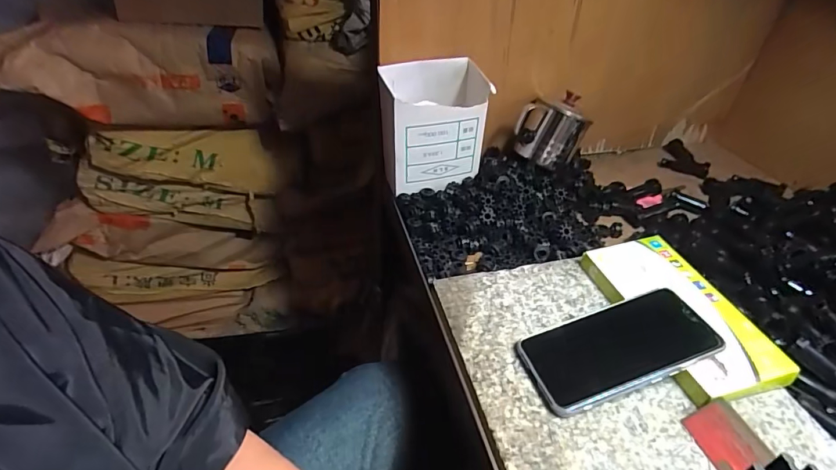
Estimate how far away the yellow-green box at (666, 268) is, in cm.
42.2
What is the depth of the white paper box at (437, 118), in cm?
56.5
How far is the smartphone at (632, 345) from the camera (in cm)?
37.8
